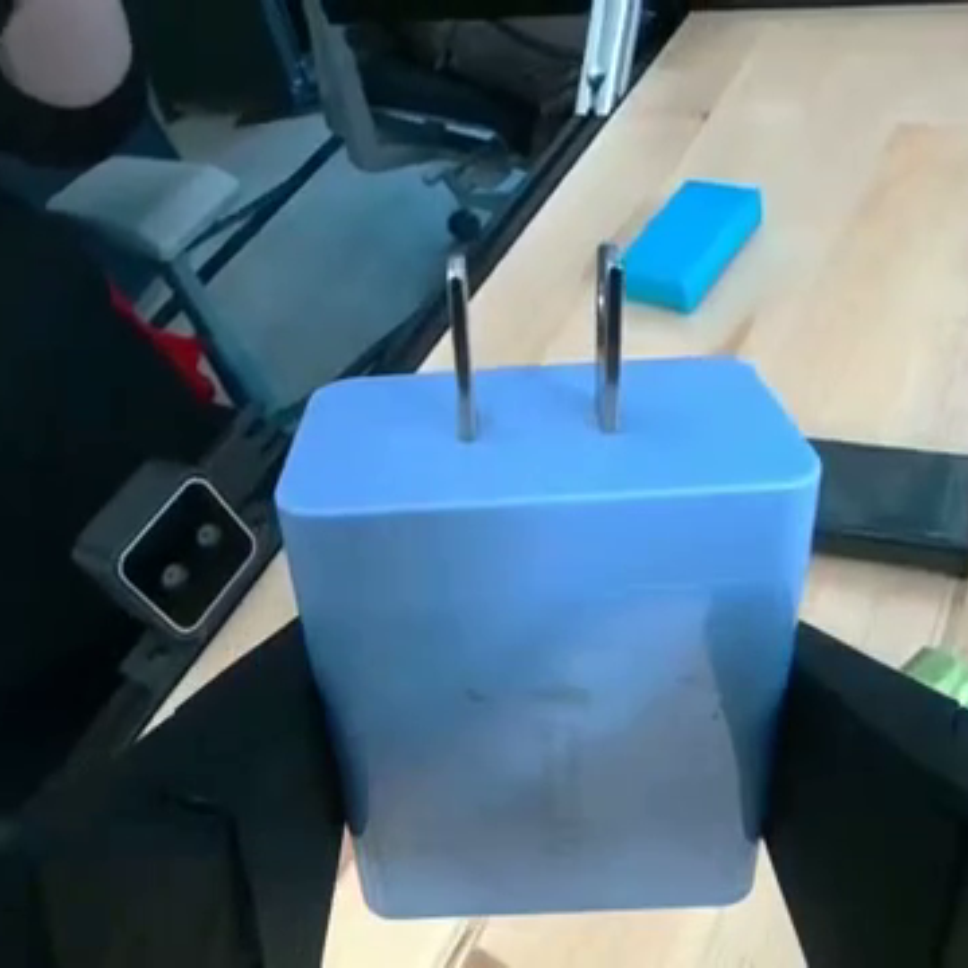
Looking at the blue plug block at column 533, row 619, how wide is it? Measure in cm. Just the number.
4.5
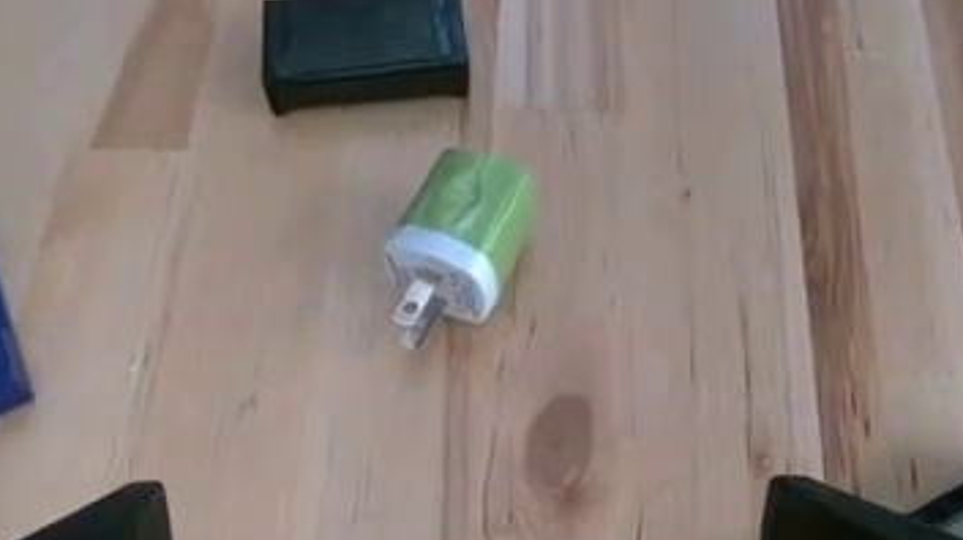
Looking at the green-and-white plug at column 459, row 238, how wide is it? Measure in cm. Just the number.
3.2
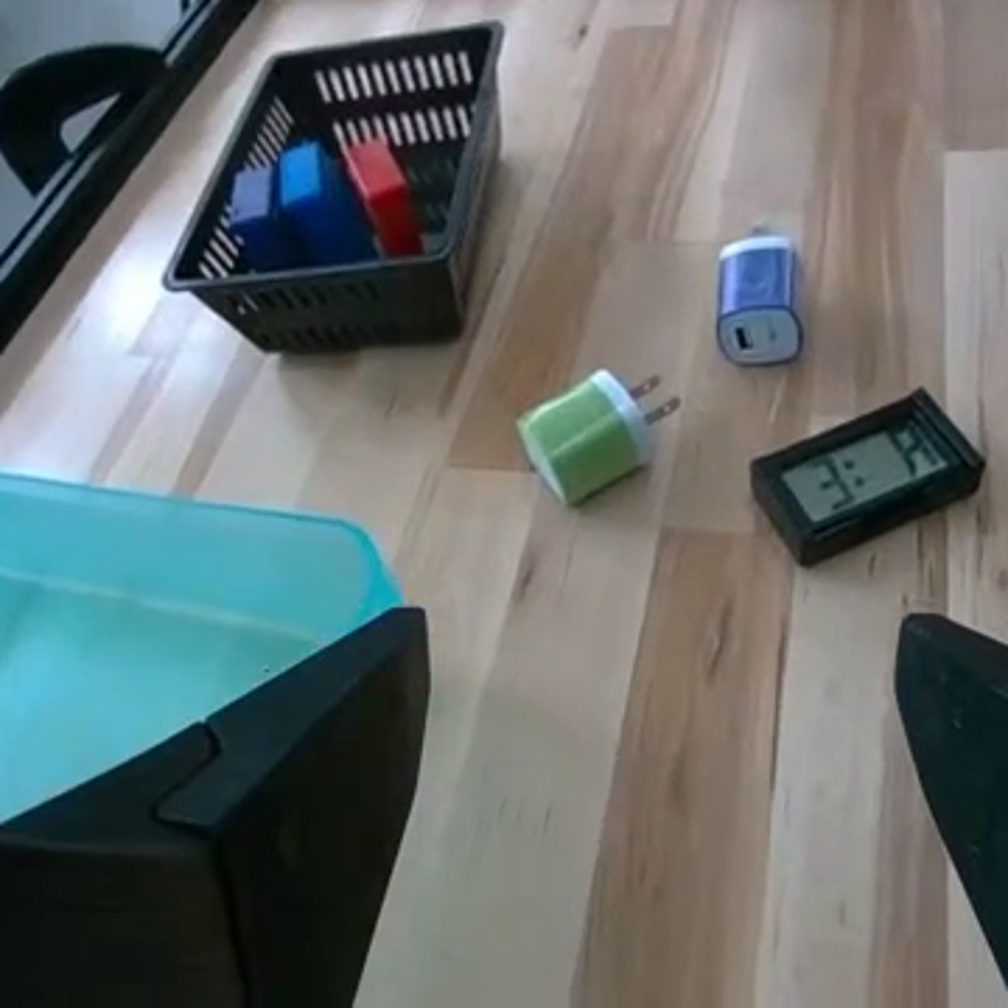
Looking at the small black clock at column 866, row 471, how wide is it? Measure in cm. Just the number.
3.6
